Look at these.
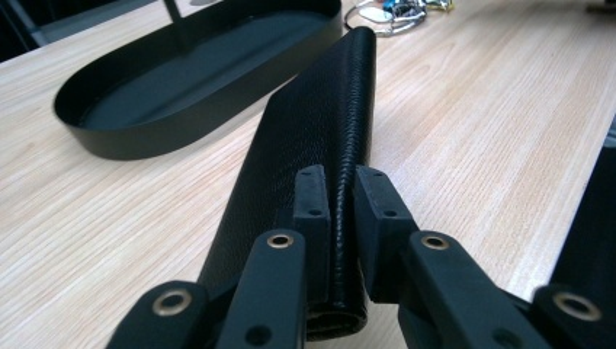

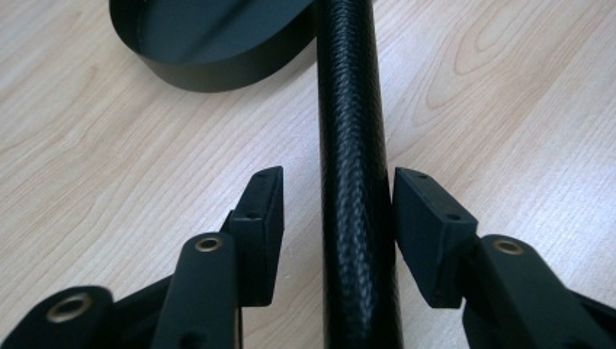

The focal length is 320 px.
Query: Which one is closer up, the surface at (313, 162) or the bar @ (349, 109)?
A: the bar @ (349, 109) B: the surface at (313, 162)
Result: A
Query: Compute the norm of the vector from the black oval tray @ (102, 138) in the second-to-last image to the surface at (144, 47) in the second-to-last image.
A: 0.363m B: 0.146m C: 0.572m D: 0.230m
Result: B
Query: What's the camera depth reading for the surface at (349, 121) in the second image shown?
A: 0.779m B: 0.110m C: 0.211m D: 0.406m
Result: B
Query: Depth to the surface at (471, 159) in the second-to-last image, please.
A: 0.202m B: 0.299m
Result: A
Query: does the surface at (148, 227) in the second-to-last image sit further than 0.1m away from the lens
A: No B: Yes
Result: B
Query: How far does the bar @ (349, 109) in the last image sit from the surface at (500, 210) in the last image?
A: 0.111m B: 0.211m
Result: A
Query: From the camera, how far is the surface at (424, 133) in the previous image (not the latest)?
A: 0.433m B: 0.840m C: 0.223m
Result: C
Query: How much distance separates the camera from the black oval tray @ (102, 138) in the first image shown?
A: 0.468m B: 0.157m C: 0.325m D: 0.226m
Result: D
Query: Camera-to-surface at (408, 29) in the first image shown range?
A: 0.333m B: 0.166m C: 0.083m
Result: A
